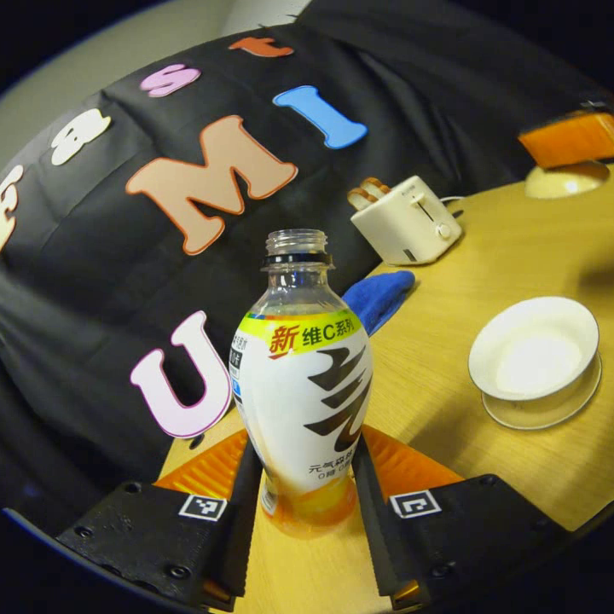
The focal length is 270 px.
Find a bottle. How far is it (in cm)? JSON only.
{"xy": [300, 346], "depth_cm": 8.6}
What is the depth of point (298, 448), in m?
0.09
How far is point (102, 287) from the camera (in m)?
0.56
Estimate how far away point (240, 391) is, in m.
0.10
